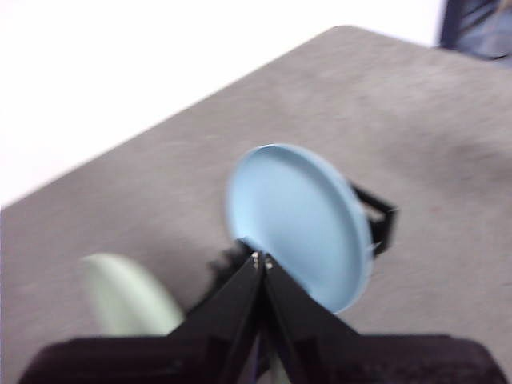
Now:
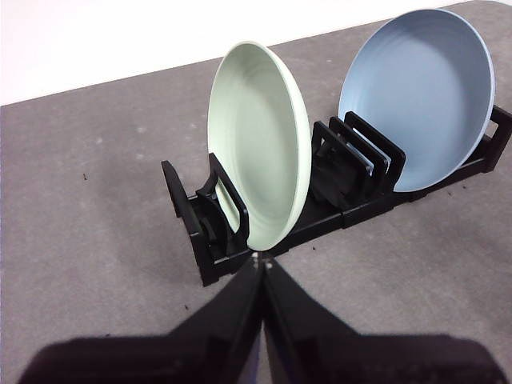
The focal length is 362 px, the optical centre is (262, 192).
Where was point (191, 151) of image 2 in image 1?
[85, 308]
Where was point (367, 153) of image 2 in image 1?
hidden
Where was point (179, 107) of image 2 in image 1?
[63, 245]
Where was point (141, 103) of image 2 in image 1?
[17, 250]
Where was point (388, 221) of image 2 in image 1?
hidden
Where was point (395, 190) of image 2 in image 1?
hidden
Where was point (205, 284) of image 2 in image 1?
out of view
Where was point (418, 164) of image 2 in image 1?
[315, 285]
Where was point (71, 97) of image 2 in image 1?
out of view
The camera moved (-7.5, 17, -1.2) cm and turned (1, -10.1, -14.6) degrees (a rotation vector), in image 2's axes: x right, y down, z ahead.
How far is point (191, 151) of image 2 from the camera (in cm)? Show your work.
In image 1: (85, 308)
Lens distortion: small
Without the rotation = (85, 308) rotated by (-1, 10.1, 14.6) degrees = (135, 269)
Disparity in y = 269 − 151 = 118 px
Pixels from centre = 269 − 192 = 77 px
Depth = (focal length × move down − pixels from centre × move ahead) ÷ disparity = (362 × 17 − 77 × (-1.2)) ÷ 118 = (6154 − (-92.4)) ÷ 118 = 6246.4 ÷ 118 = 52.9 cm
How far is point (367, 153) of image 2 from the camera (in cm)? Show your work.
In image 1: hidden, so can't triangulate
Estimated depth ≈ 40.2 cm
